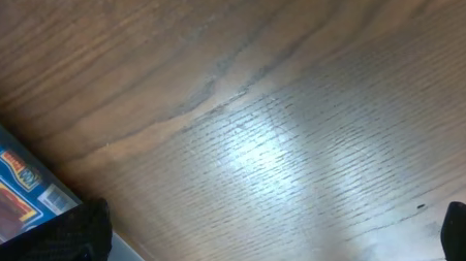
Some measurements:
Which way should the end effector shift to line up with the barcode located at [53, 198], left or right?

left

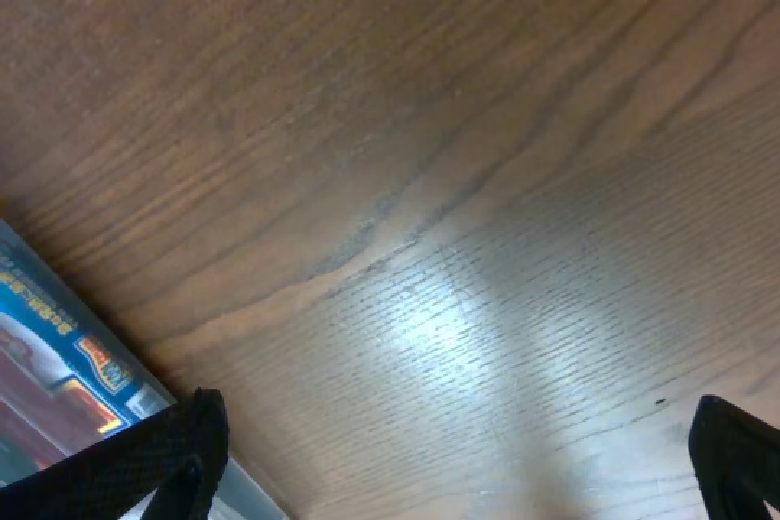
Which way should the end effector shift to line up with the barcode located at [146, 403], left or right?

left

